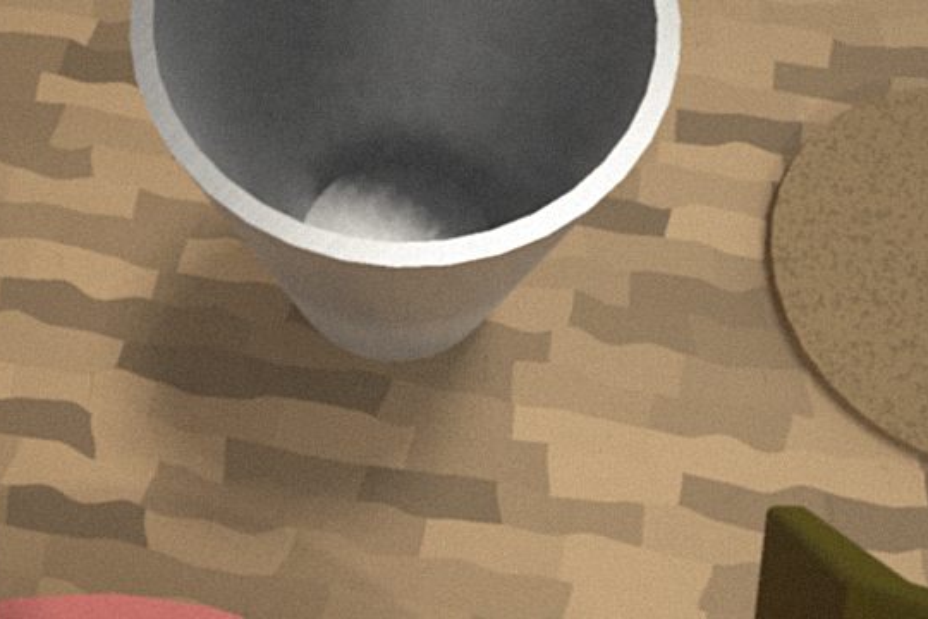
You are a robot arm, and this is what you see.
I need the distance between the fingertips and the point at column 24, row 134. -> My estimate: 15.4 cm.
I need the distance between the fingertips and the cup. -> My estimate: 11.3 cm.
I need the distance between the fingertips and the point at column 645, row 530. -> My estimate: 9.3 cm.
